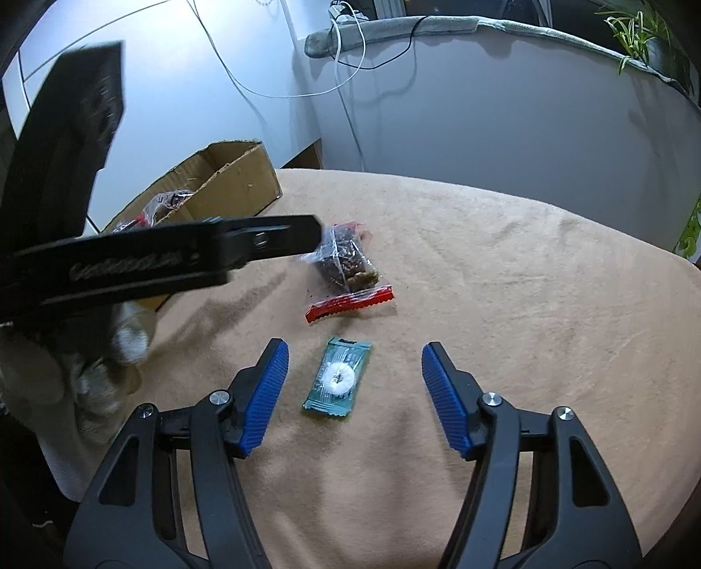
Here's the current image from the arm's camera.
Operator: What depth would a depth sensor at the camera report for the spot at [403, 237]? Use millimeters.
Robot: roughly 199 mm
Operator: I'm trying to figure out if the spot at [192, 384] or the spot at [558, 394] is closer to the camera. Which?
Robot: the spot at [558, 394]
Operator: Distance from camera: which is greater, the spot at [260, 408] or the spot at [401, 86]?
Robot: the spot at [401, 86]
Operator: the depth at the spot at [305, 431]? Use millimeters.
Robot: roughly 123 mm
